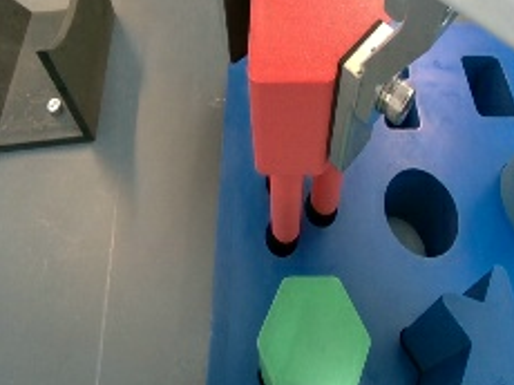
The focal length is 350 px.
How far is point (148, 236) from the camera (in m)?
0.248
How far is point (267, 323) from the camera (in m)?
0.127
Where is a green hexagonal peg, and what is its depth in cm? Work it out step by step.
Position in the image: (313, 345)
Endpoints: (260, 356), (367, 349)
Size in pixels = √((367 − 260)² + (356 − 349)²) = 107 px
Physical size ≈ 3.8 cm
Distance = focal length × physical size / size in pixels = 350 × 3.8 / 107 = 12.4 cm
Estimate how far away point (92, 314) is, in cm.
22.5
